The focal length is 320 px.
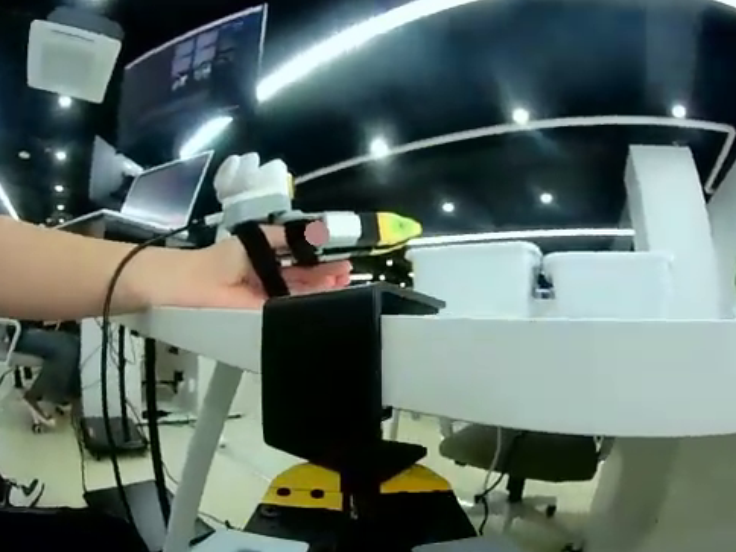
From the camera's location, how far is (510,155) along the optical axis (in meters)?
3.495

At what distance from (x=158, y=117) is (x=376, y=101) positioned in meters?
2.639

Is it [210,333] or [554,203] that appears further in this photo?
[554,203]

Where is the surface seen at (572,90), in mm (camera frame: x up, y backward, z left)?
(1789, -2185, -1902)

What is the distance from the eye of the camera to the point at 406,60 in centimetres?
236.9

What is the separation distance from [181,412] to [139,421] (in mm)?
520

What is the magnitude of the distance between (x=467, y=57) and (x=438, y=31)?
1.196ft

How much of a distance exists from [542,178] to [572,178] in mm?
438

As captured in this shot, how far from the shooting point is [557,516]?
0.879 m

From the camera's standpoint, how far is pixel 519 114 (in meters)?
2.648

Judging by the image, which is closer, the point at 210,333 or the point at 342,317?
the point at 342,317

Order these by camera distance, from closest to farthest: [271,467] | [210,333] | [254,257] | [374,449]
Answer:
[374,449], [210,333], [254,257], [271,467]

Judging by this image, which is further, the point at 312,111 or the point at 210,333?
the point at 312,111

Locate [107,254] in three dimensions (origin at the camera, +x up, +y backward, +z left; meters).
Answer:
(0.023, -0.199, 0.213)

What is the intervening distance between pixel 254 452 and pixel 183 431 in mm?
539

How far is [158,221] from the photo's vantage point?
67.9 cm

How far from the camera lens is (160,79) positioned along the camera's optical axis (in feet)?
2.356

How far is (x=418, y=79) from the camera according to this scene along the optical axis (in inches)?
101.84

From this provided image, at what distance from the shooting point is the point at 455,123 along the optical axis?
308.6cm

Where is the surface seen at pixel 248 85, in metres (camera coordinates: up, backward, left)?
(0.502, -0.689, 0.305)

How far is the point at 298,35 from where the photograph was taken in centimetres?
205.2

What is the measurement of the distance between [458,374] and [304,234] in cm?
21.8

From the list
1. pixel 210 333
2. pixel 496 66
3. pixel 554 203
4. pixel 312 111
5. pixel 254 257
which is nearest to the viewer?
pixel 210 333
